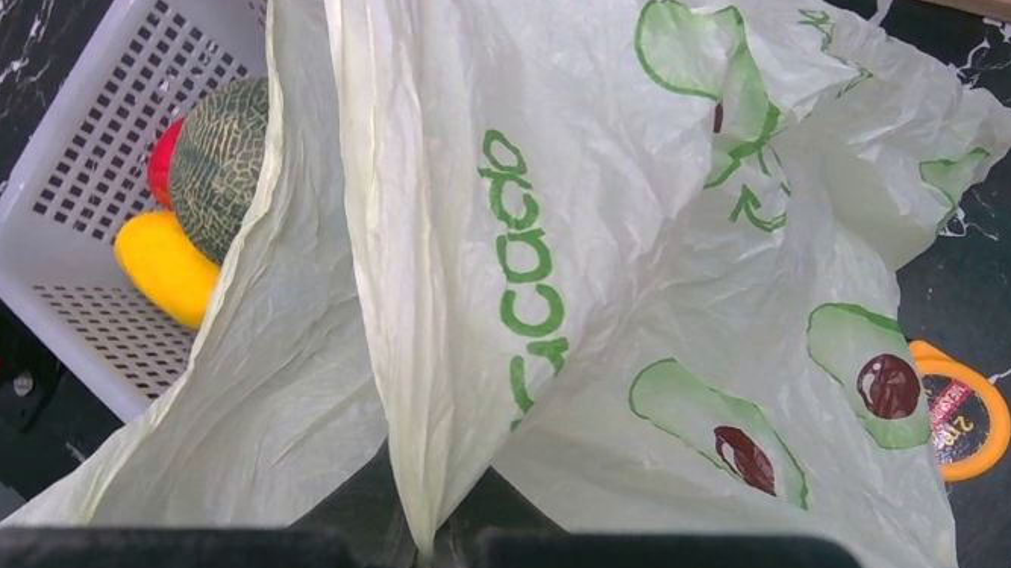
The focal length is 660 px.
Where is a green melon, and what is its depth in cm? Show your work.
Position in the image: (215, 165)
Opposite edges: (195, 247), (236, 82)
Apparent size = √((236 - 195)² + (247 - 82)²) = 170 px
Physical size ≈ 9.1 cm
Distance = focal length × physical size / apparent size = 660 × 9.1 / 170 = 35.3 cm
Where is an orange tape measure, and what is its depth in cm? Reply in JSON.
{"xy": [969, 408], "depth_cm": 29.5}
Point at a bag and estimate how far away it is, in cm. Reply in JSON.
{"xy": [638, 158], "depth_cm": 13.3}
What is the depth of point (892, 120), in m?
0.259
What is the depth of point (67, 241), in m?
0.449
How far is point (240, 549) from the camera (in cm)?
3.3
